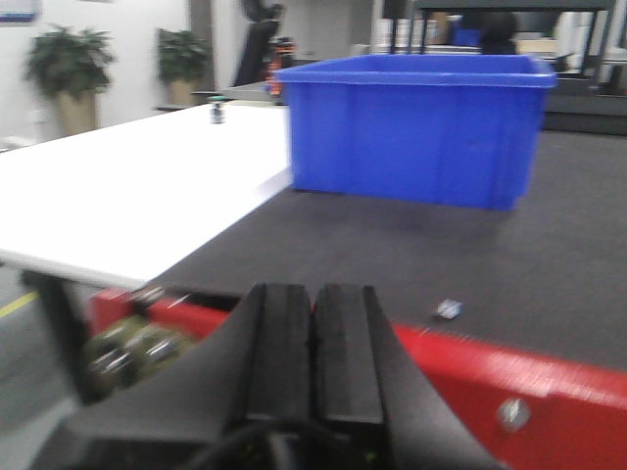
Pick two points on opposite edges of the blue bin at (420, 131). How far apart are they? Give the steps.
Real span ≈ 31.6 cm
Endpoints: (291, 129), (537, 133)
Apparent span = sqrt((537 - 291)^2 + (133 - 129)^2) = 246 px
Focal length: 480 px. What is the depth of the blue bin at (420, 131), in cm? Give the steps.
Depth = focal length * real span / apparent span = 480 * 31.6 / 246 = 61.7 cm
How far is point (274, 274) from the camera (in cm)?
47.6
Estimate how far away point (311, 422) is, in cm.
7.6
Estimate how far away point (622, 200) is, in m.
0.69
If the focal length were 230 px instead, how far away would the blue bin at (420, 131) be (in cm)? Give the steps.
Depth = focal length * real span / apparent span = 230 * 31.6 / 246 = 29.5 cm
